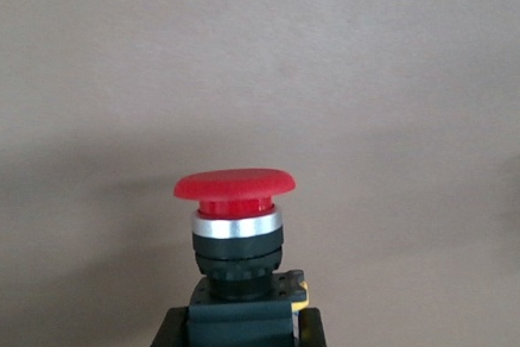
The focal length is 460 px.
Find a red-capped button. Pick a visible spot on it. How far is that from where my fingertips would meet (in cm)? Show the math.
Where the fingertips would meet: at (242, 332), depth: about 16.4 cm
Red-capped button: at (229, 193), depth: about 13.9 cm
Ahead = object depth - fingertip depth = 13.9 - 16.4 = -2.5 cm
Right of the fingertips: about -0.2 cm
Down from the fingertips: about -5.1 cm
Distance = sqrt(ahead^2 + right^2 + down^2) = sqrt((-2.5)^2 + (-0.2)^2 + (-5.1)^2) = 5.7 cm
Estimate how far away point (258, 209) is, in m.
0.146
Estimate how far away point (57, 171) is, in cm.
25.8
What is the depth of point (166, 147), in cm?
26.5
